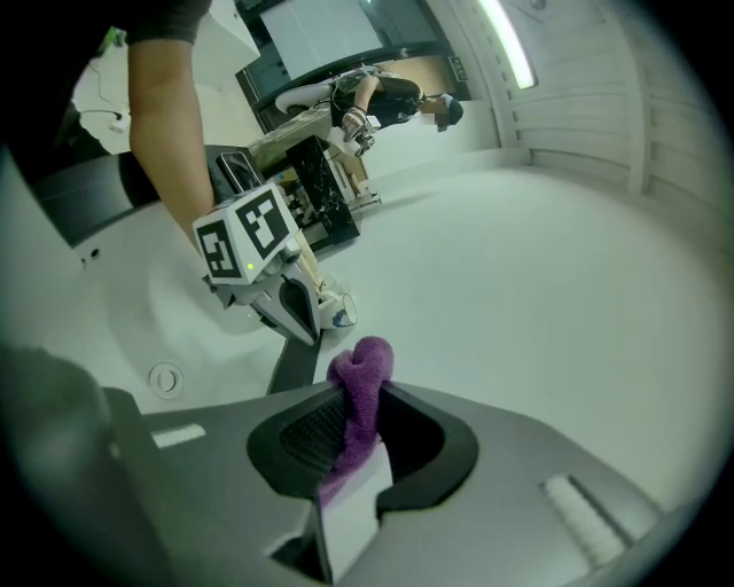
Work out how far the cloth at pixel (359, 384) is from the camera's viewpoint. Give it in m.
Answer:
approx. 0.091 meters
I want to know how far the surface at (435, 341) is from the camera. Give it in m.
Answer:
approx. 0.311 meters
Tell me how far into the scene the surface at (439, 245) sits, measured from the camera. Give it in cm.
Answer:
approx. 55.2 centimeters
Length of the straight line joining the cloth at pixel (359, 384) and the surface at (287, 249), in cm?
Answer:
approx. 16.0 centimeters
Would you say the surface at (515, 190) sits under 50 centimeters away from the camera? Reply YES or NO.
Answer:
NO
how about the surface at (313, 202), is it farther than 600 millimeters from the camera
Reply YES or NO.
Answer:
YES
